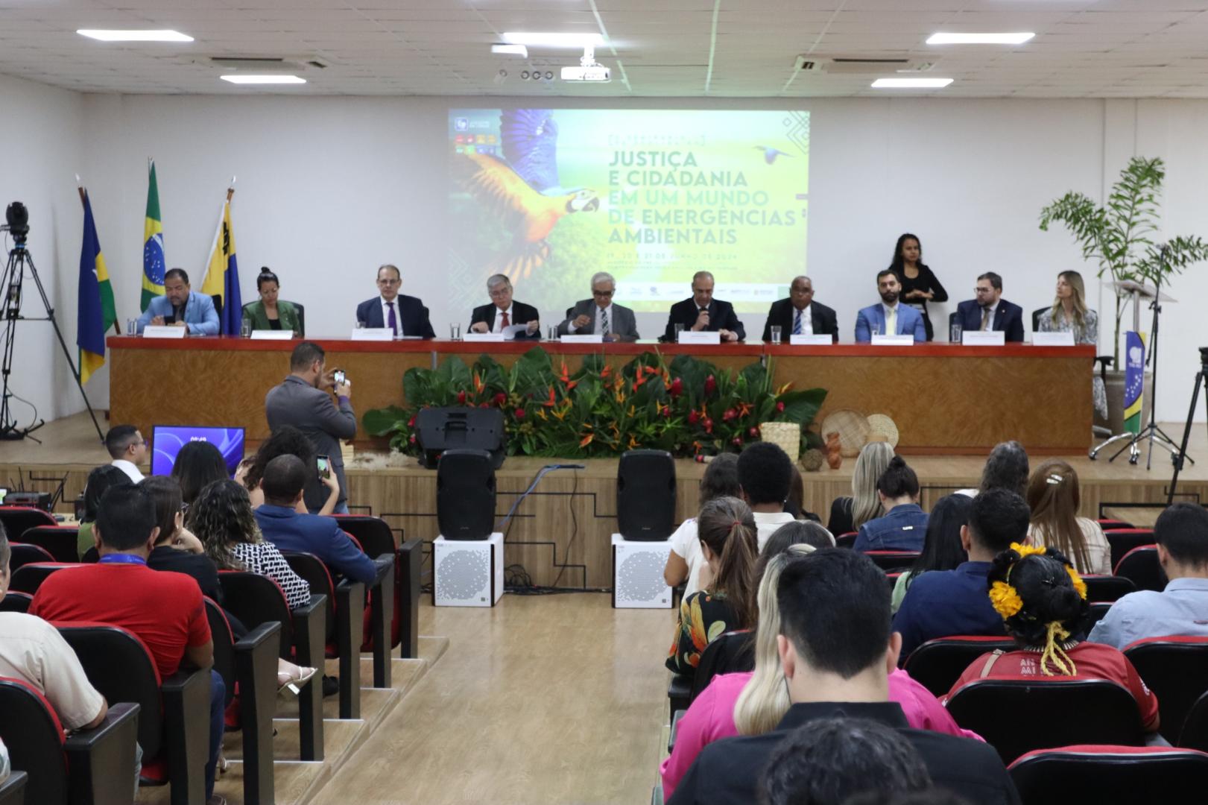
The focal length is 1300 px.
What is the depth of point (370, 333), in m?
8.250
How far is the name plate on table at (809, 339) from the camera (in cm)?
818.0
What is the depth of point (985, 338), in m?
8.172
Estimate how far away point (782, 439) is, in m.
7.469
